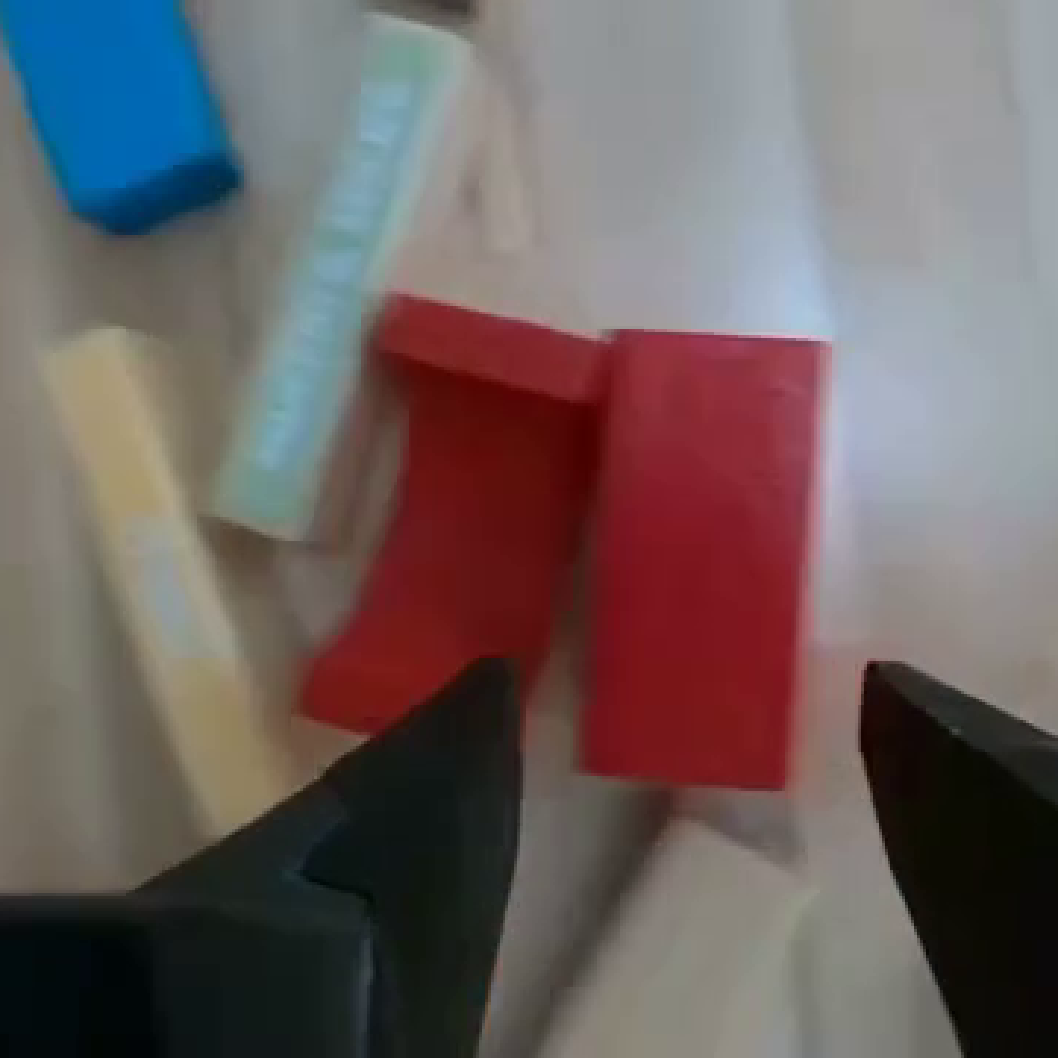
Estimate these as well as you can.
**Question:** I'm trying to figure out the layout here. Is the red block at (709,427) on the left or the right of the blue block at (104,54) in the photo?
**Answer:** right

**Question:** To drag the blue block at (104,54) across to the red block at (709,427), does it go up or down in the image?
**Answer:** down

**Question:** Does the red block at (709,427) have a width larger than 70 millimetres? (Y/N)
**Answer:** N

